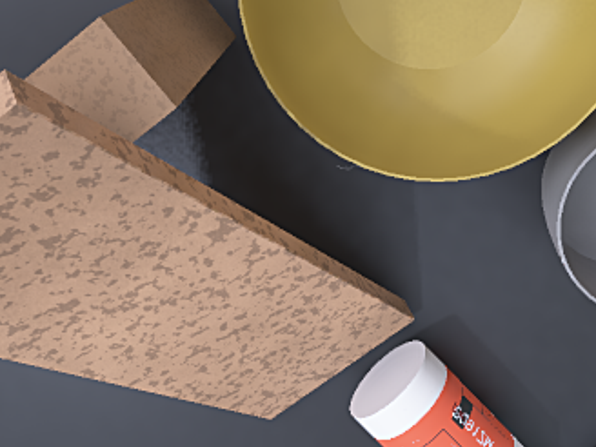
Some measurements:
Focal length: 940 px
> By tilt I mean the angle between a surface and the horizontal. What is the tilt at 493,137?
63°
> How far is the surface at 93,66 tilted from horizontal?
0°
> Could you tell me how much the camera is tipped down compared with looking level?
70°
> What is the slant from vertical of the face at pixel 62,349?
45°
